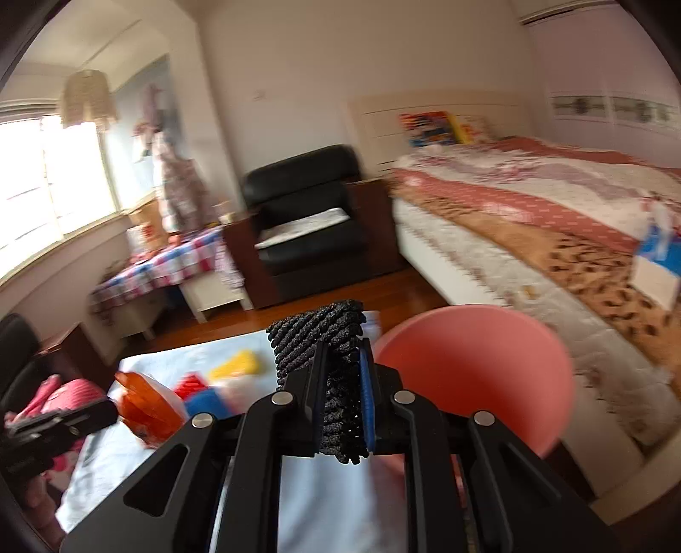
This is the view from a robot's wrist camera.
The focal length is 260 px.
How far into the scene is the surface at <170, 207>, counting from the camera in centimeters? Just the number. Answer: 141.0
Is a pink bin in the frame? True or false? Answer: true
So which is further, the surface at <393, 92> or the surface at <402, 429>? Answer: surface at <393, 92>
